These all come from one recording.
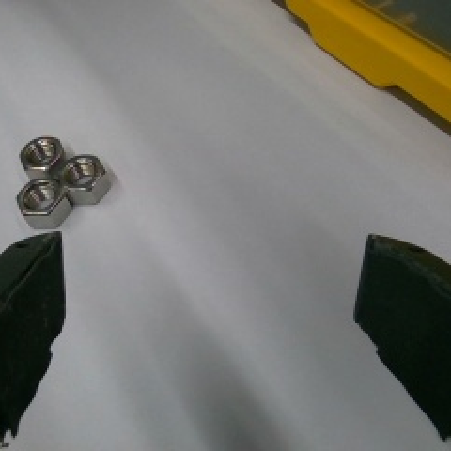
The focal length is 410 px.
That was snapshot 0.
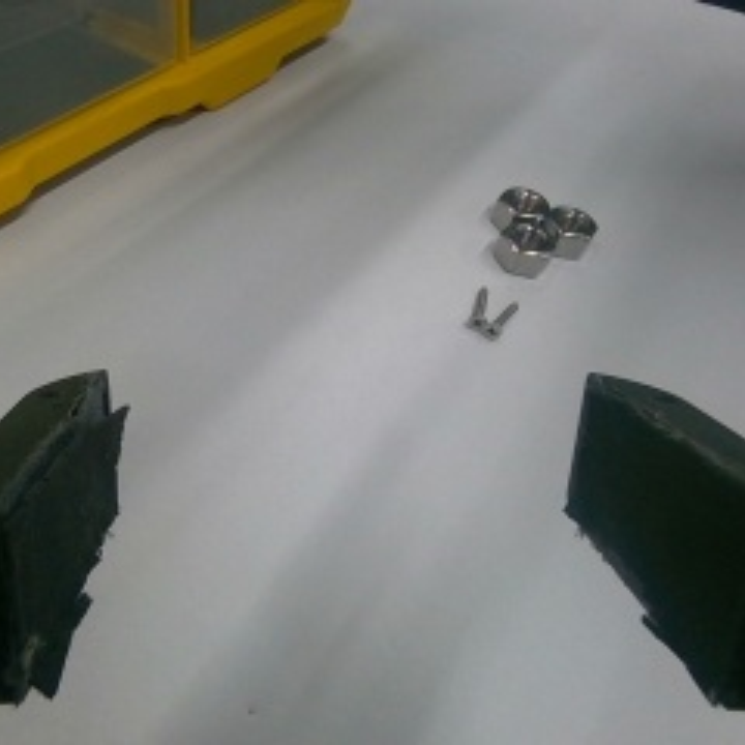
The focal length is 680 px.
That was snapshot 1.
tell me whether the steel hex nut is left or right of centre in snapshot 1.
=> right
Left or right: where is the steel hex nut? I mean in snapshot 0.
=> left
